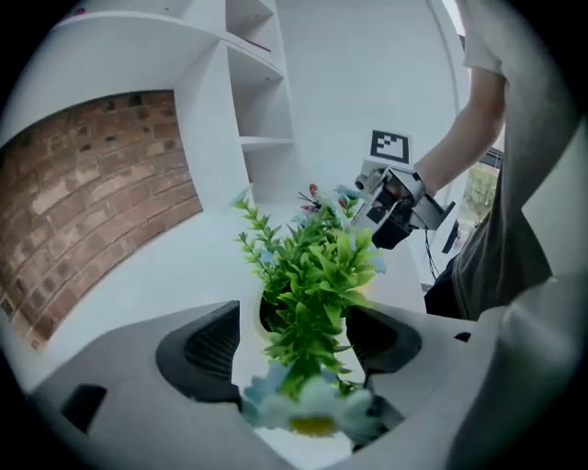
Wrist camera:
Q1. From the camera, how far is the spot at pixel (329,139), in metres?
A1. Approximately 0.405 m.

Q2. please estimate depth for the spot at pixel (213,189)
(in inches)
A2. Approximately 13.4 in.

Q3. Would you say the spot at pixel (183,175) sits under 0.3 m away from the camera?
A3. No.

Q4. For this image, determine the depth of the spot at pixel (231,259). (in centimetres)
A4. Approximately 31.1 cm.

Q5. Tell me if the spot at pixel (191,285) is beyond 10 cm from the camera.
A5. Yes.

